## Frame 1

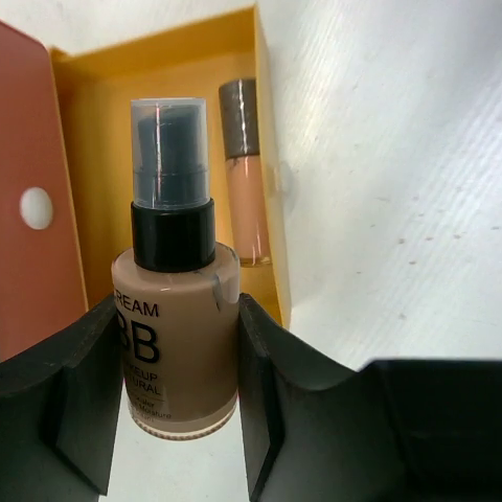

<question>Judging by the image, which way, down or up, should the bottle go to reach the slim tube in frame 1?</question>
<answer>up</answer>
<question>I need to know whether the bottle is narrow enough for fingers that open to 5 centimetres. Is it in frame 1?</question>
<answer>yes</answer>
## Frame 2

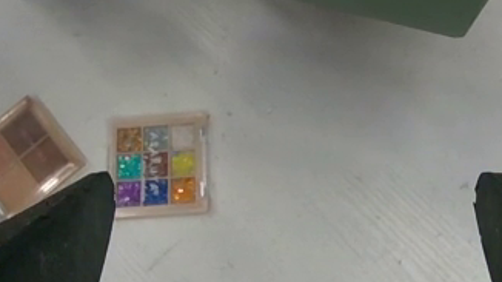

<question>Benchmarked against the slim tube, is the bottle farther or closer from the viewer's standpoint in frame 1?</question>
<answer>closer</answer>
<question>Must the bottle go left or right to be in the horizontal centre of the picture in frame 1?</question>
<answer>right</answer>
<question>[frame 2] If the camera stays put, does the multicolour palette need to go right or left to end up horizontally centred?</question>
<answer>right</answer>
